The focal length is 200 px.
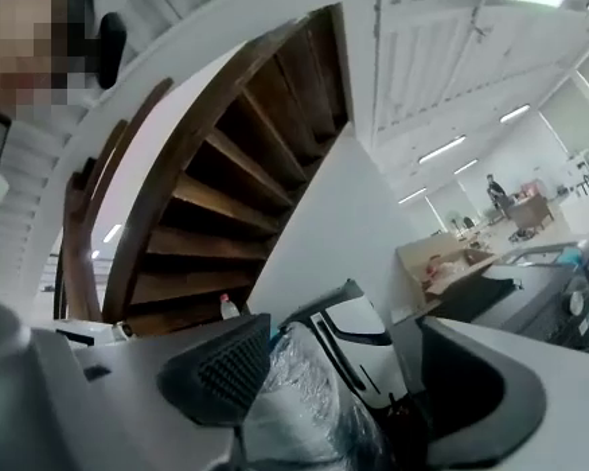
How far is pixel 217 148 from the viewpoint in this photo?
3.017 feet

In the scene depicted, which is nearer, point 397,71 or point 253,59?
point 253,59

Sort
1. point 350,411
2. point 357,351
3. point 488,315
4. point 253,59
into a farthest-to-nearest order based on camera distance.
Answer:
point 357,351 → point 253,59 → point 350,411 → point 488,315

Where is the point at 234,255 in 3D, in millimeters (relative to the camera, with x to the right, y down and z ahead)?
(-440, 143, 1523)

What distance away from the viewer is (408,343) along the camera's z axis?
0.584 m

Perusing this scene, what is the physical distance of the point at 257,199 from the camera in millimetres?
1532

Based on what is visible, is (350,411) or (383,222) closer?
(350,411)

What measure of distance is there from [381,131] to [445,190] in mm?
4297

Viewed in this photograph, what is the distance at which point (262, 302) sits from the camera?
192.6 cm

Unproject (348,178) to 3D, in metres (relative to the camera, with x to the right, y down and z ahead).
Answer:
(0.510, -0.552, 1.858)

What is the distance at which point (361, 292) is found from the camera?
1.327 meters

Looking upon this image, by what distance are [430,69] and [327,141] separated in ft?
4.899

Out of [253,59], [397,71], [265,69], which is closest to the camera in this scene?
[253,59]

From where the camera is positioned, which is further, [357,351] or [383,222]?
[383,222]

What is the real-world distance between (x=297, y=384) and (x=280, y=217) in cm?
154.2

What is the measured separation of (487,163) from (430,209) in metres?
2.229

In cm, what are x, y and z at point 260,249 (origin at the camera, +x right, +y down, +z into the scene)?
(-31.5, 12.9, 190.5)

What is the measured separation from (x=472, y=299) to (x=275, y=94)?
55.42 inches

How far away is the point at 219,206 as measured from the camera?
1.179 meters

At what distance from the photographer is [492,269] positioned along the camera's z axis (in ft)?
2.011

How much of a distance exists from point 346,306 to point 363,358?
33.9cm

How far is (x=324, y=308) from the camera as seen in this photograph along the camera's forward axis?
1.251 meters

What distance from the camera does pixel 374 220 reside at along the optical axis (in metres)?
1.758
